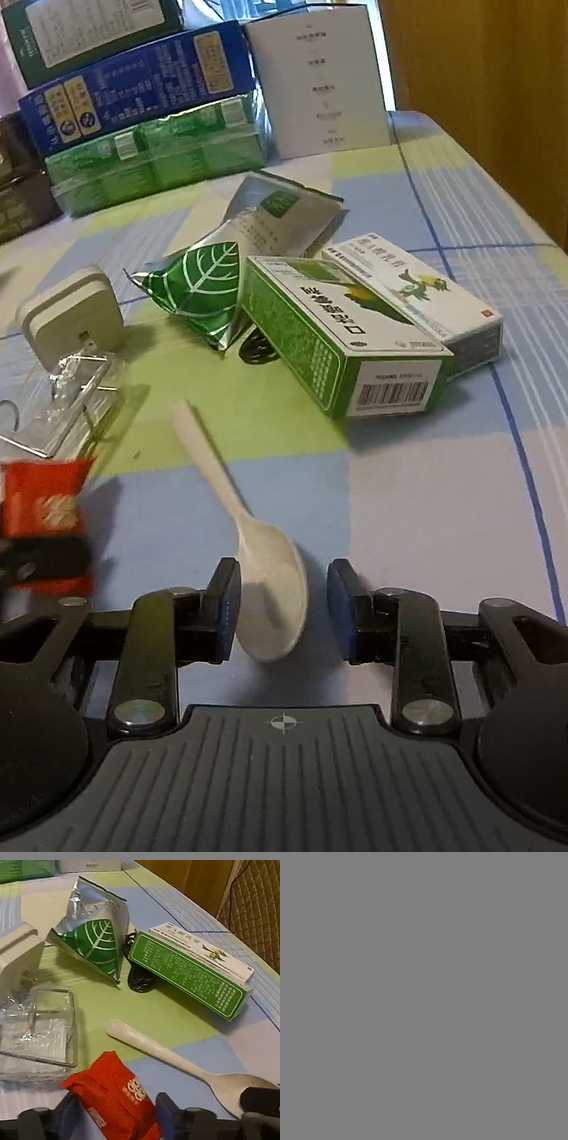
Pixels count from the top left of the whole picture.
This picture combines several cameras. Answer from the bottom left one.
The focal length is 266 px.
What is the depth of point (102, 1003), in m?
0.238
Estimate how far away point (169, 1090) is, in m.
0.187
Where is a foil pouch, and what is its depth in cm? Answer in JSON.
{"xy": [93, 935], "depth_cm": 24.8}
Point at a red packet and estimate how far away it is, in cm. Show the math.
Position in the image: (115, 1108)
Edges: (96, 1124), (144, 1089)
Apparent size = sqrt((144 - 96)**2 + (1124 - 1089)**2) = 59 px
Actual size ~ 3.4 cm
Distance = focal length * actual size / apparent size = 266 * 3.4 / 59 = 15.3 cm
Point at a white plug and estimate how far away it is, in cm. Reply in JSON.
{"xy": [9, 963], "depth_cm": 18.4}
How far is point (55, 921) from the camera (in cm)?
32.8
